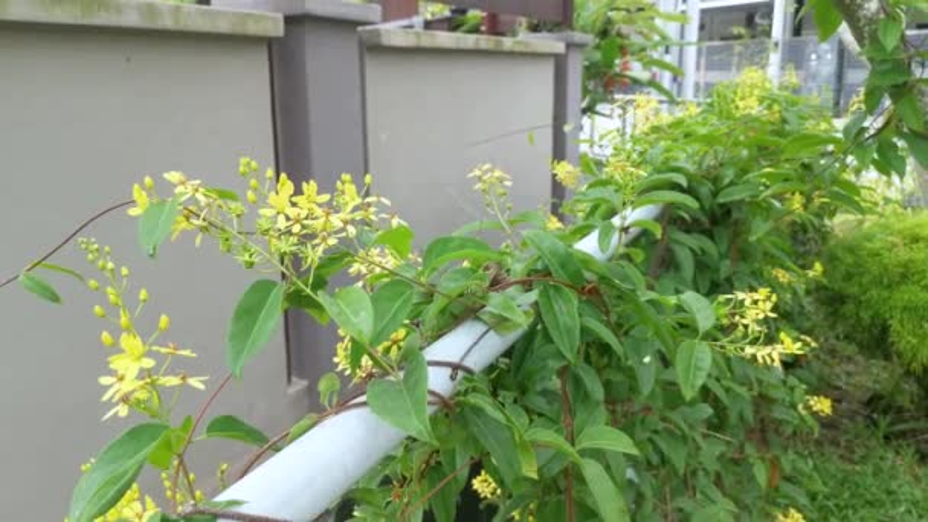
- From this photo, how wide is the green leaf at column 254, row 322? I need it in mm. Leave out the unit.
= 31
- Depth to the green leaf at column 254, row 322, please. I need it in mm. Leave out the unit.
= 757
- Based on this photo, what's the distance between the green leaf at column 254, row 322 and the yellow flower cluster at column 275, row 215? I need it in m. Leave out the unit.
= 0.077
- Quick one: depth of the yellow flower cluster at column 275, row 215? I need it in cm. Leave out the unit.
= 77.5
